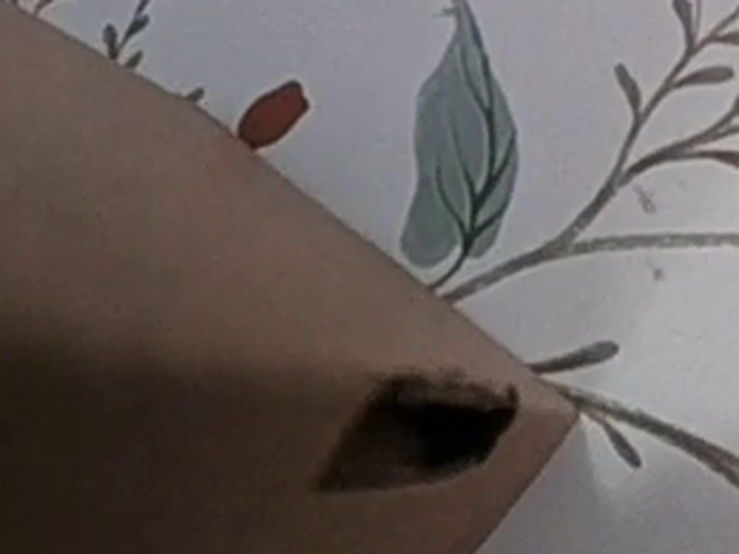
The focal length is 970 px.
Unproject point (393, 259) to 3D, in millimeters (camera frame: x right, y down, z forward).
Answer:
(2, -2, 100)

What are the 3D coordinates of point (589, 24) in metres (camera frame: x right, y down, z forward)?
(0.024, -0.027, 0.101)

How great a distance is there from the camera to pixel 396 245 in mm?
104

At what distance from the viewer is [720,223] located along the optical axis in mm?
93

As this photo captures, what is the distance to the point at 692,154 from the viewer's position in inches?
3.73

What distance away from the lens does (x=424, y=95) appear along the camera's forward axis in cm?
10.6

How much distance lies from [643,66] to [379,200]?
0.03m

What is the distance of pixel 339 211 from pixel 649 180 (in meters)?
0.03

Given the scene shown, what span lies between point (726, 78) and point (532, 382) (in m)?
0.04

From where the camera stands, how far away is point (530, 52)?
103mm

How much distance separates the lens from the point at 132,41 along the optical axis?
123 millimetres

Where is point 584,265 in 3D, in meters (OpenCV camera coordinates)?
(0.022, -0.001, 0.097)

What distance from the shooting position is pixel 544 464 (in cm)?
9.4

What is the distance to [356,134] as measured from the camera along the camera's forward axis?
0.356 ft

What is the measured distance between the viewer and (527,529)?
94 millimetres
